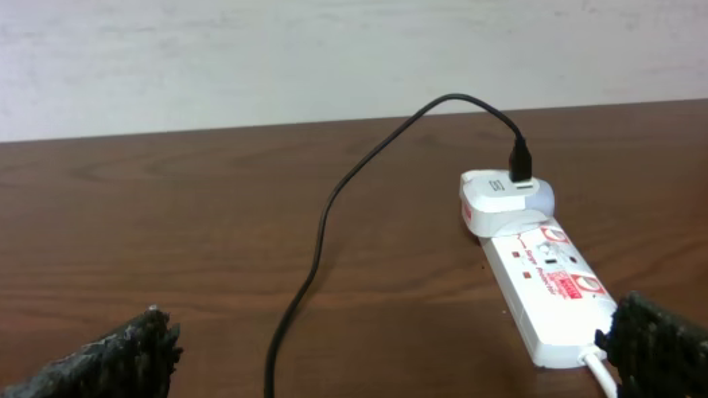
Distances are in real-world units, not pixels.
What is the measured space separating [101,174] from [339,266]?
34.4 centimetres

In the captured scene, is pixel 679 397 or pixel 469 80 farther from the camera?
pixel 469 80

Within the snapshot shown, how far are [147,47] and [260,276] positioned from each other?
376 mm

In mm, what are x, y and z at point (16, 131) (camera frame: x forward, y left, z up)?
(625, 467, 95)

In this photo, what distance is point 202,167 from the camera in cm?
53.3

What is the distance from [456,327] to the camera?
0.303 meters

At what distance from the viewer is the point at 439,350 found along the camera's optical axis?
0.289m

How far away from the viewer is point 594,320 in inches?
10.53

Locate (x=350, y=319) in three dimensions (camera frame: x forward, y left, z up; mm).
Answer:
(318, 2, -87)

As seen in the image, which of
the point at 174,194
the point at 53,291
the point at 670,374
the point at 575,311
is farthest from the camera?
the point at 174,194

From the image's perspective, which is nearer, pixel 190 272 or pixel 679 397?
pixel 679 397

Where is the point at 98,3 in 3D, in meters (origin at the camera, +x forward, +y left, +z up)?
(0.536, 0.308, 0.238)

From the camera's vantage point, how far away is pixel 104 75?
584 mm

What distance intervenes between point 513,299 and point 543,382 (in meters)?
0.059

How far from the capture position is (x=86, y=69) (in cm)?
57.9

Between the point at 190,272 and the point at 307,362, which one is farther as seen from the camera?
the point at 190,272

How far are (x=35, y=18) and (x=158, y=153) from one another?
8.52 inches

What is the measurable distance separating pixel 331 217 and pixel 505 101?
0.341 metres

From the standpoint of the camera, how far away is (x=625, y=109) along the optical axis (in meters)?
0.597

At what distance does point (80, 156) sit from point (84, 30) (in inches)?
6.26

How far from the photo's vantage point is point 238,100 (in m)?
0.605

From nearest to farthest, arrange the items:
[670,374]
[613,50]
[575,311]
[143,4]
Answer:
[670,374] < [575,311] < [143,4] < [613,50]

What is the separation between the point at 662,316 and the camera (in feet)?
0.249
